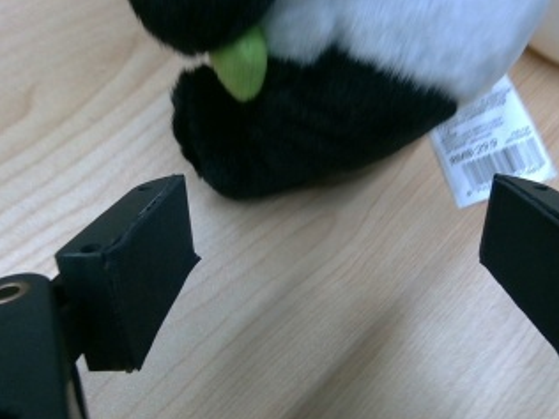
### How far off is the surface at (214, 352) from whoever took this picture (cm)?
12.8 centimetres

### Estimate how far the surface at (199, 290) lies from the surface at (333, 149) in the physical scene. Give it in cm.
6.9 centimetres

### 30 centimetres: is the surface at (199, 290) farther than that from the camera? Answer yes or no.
no

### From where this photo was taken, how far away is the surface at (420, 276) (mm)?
137 millimetres

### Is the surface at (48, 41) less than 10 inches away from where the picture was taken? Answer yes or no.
yes

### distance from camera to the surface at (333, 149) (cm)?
10.9 centimetres

